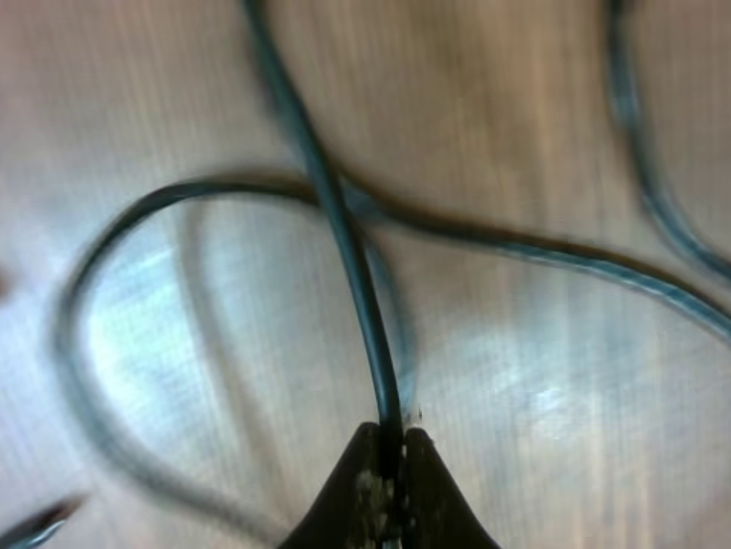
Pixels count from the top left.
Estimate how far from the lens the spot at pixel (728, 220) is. roughly 12.4cm
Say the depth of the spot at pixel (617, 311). roughly 13.5cm
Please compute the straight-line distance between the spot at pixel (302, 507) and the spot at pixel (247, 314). roughly 6.8cm
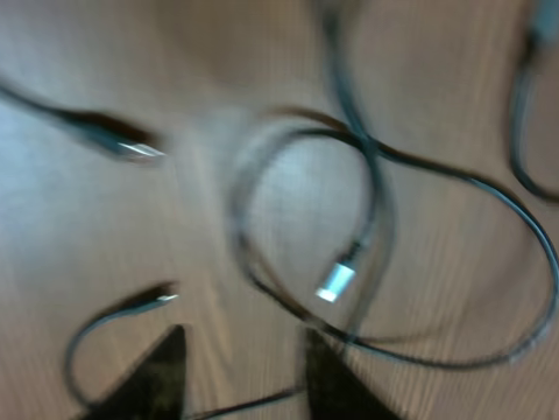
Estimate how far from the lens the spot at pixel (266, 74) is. roughly 17.7cm
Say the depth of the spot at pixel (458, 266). roughly 25.0cm
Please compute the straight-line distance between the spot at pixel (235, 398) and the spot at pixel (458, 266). roughly 18.7cm
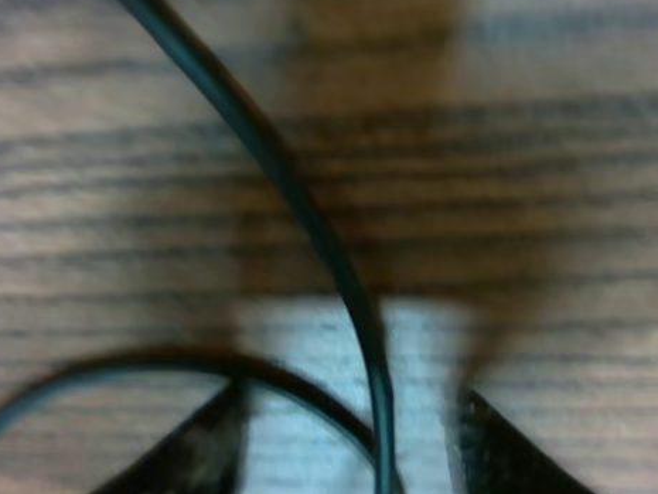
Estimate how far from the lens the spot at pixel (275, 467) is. roughly 10.7cm
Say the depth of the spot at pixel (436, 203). roughly 7.7cm
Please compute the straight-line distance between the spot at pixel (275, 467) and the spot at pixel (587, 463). roughly 7.1cm
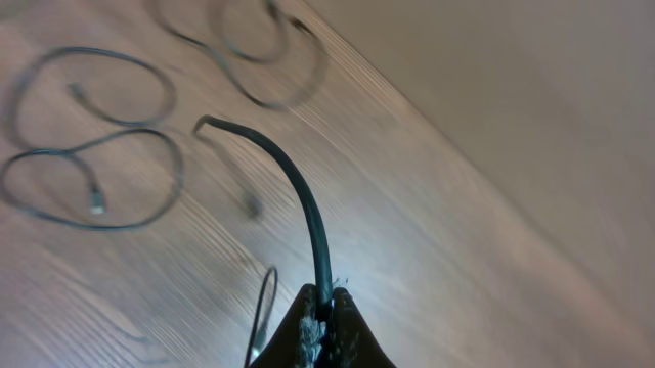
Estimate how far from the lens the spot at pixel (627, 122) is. roughly 37.9cm
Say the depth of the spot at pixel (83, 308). roughly 40.8cm
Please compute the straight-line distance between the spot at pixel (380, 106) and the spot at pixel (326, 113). roughly 10.0cm
